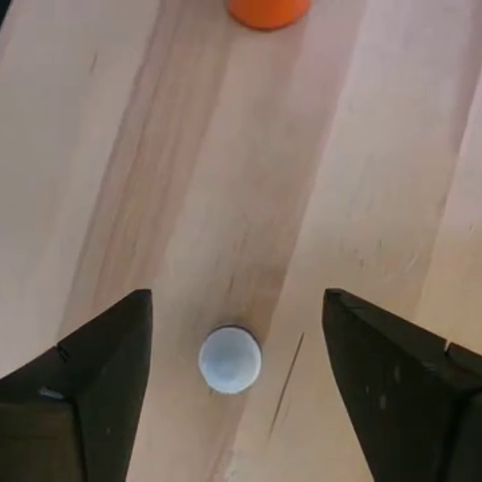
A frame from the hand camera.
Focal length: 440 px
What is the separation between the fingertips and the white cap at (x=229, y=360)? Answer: 1.7 cm
